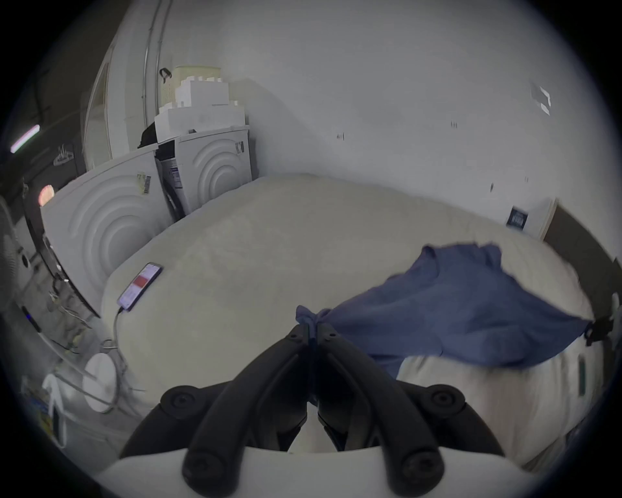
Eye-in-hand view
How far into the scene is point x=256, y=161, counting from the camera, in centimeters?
126.5 centimeters.

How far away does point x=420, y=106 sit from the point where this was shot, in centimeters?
67.5 centimeters.

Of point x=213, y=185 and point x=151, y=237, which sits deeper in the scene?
Point x=213, y=185.

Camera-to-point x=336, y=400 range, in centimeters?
6.8 centimeters.

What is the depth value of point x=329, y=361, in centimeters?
7.3 centimeters.

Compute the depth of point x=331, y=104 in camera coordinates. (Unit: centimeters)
85.9 centimeters.

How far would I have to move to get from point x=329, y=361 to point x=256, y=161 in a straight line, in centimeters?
145.7 centimeters.

